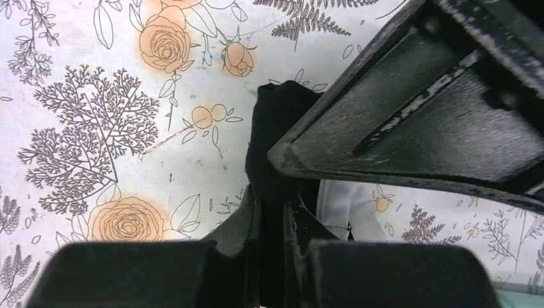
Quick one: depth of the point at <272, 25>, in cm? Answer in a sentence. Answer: Along the camera's viewing axis, the point at <272, 25> is 16.0 cm out.
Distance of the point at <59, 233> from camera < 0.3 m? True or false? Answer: True
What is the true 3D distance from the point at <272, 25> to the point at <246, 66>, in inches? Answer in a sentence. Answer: The vector from the point at <272, 25> to the point at <246, 66> has a length of 1.1 in.
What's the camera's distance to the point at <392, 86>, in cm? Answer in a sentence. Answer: Looking through the camera, the point at <392, 86> is about 9.1 cm away.
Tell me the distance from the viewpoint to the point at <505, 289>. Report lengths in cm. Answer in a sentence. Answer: The camera is separated from the point at <505, 289> by 23.7 cm.
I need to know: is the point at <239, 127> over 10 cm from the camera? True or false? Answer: True
